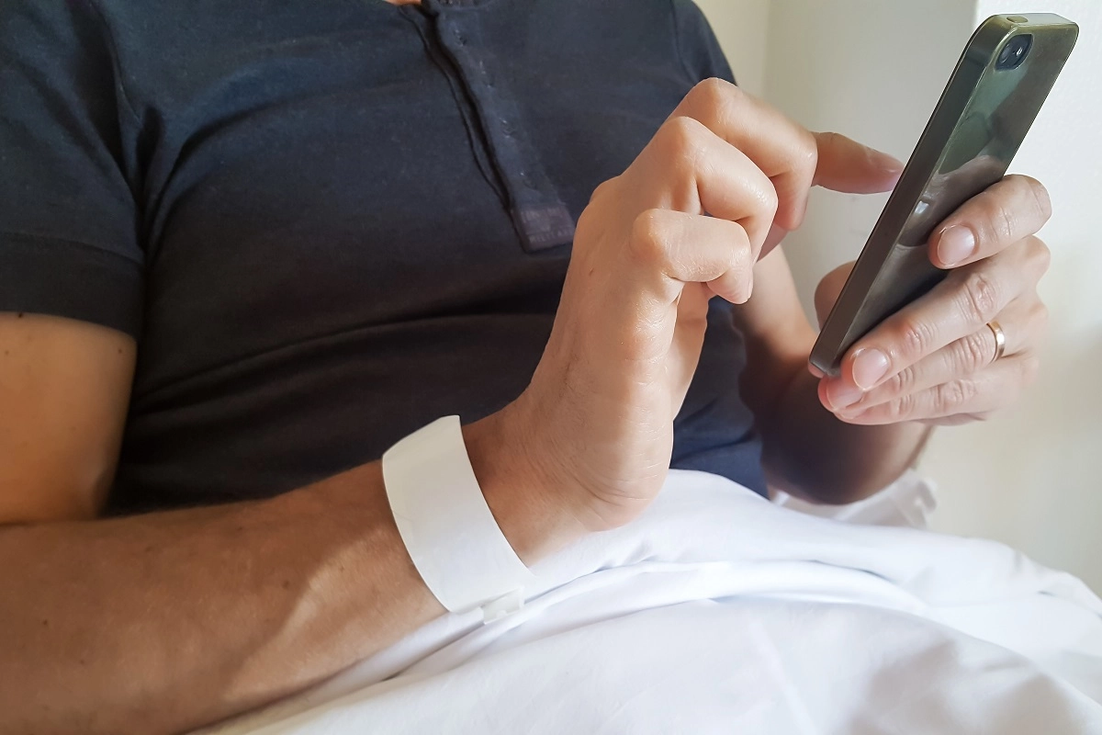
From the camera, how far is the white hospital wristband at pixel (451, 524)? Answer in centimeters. 26.8 cm.
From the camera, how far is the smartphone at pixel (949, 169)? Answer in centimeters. 25.7 cm.
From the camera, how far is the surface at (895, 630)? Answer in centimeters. 30.4 cm.
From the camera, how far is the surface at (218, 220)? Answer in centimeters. 35.1 cm.
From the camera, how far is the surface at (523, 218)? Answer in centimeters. 37.2 cm.
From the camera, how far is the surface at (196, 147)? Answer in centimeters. 35.7 cm.
